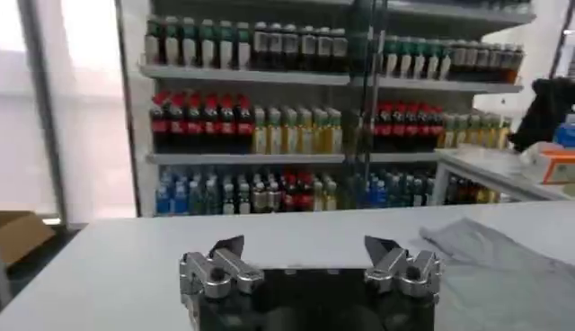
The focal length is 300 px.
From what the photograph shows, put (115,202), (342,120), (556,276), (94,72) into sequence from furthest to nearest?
(115,202), (94,72), (342,120), (556,276)

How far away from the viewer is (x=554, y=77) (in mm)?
1353

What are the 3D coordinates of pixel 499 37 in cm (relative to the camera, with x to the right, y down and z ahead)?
(142.6, -88.9, 198.2)

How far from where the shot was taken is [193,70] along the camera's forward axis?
1.204 metres

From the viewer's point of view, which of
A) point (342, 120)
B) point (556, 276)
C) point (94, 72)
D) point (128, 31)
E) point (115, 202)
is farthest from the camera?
point (115, 202)

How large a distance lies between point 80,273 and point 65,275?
1.9 cm

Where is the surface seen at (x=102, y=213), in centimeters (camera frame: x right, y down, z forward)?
(-120.6, 28.8, 191.2)

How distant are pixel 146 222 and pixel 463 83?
60.36 inches

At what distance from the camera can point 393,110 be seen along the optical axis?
1474mm

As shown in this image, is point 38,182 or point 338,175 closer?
point 338,175

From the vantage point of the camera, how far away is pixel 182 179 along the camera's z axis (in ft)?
4.607

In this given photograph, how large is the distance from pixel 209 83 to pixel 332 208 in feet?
2.896

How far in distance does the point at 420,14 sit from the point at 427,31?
0.848 feet

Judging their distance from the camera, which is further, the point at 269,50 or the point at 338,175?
the point at 338,175

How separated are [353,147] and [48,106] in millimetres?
1713

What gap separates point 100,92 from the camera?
5.590 ft

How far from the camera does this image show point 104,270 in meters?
0.418

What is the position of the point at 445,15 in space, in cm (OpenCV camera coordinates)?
(76.1, -74.5, 142.8)

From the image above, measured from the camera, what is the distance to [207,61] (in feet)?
4.023

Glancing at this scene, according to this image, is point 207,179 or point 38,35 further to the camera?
point 38,35

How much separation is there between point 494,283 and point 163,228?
1.790 feet

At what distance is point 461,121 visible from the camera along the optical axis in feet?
4.997

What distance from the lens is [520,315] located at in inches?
14.87
